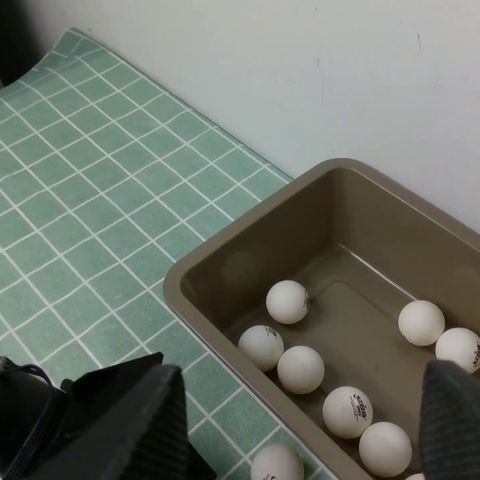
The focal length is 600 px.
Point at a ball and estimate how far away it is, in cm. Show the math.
Location: (348, 409)
Edges: (328, 394), (364, 429)
Size in the image = sqrt((364 - 328)^2 + (429 - 394)^2) = 50 px
True size: about 4.0 cm
Depth = focal length * true size / size in the image = 600 * 4.0 / 50 = 48.0 cm
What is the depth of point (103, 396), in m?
0.36
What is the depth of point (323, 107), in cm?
57.8
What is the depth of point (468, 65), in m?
0.42
